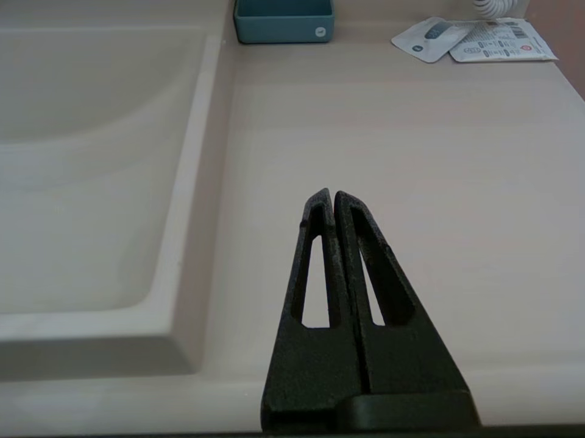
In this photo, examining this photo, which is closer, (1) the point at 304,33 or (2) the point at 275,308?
(2) the point at 275,308

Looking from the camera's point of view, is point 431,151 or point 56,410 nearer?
point 56,410

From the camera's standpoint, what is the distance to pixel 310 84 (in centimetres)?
43.1

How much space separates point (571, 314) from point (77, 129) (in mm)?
512

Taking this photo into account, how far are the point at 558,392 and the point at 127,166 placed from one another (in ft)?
1.371

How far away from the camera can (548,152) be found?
35.5cm

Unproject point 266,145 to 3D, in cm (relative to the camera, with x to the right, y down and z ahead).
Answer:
(-2.4, -7.0, 37.2)

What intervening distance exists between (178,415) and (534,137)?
0.387 meters

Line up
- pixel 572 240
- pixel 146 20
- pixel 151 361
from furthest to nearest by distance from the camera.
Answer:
pixel 146 20, pixel 572 240, pixel 151 361

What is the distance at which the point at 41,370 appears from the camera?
9.38 inches

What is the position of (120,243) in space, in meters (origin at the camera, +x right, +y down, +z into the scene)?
(-0.153, 0.022, 0.353)

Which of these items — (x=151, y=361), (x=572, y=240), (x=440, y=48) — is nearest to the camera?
(x=151, y=361)

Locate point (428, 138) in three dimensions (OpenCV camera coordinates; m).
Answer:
(0.132, -0.078, 0.372)

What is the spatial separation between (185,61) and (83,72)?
111mm

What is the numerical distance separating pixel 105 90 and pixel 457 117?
14.94 inches

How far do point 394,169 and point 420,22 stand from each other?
0.266 meters

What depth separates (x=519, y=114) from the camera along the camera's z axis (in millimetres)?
390

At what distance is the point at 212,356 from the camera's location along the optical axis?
9.98 inches

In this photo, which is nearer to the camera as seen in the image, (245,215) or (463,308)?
(463,308)

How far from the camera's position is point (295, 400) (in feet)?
0.218

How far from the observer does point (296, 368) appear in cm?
7.2

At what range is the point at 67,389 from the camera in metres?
0.246

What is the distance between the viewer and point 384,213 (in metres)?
0.319
